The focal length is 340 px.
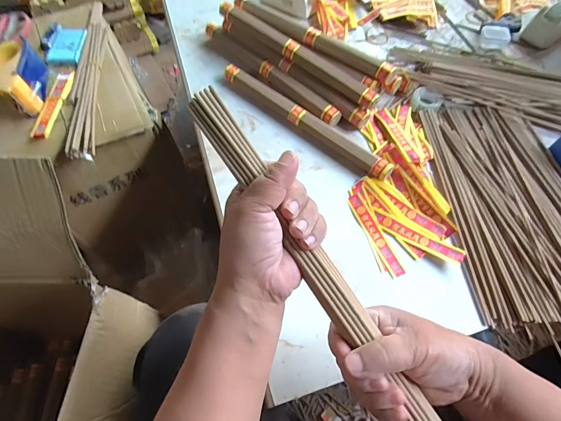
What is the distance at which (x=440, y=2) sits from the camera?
2.285 ft

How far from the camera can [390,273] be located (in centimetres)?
40.6

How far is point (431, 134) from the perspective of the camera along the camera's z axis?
1.652ft

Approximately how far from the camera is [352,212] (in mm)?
451

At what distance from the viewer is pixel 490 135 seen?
0.49m

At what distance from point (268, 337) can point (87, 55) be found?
2.170 ft

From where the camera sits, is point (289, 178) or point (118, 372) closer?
point (289, 178)

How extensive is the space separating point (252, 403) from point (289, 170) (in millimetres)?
172

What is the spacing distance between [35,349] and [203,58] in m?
0.68

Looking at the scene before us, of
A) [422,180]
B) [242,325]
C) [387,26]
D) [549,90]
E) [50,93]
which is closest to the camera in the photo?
[242,325]

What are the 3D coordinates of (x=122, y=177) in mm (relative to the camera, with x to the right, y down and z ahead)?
(-299, -62, 646)

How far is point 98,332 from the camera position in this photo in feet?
1.29

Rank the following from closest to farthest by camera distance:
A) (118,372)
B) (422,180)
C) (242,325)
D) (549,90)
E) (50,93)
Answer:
(242,325)
(118,372)
(422,180)
(549,90)
(50,93)

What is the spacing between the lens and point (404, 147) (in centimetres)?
48.2

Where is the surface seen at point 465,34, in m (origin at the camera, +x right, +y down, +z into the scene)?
(0.355, -0.338, 0.653)

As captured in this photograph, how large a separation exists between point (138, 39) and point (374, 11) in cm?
92.8

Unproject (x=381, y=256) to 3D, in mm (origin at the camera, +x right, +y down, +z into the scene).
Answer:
(124, 56, 417)

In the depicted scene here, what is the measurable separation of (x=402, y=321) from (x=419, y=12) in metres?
0.64

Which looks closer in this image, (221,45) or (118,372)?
(118,372)

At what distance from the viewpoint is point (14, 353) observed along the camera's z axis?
2.185ft

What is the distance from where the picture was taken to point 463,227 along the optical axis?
427 mm

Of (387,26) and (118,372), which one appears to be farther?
(387,26)

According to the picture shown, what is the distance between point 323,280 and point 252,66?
1.508ft
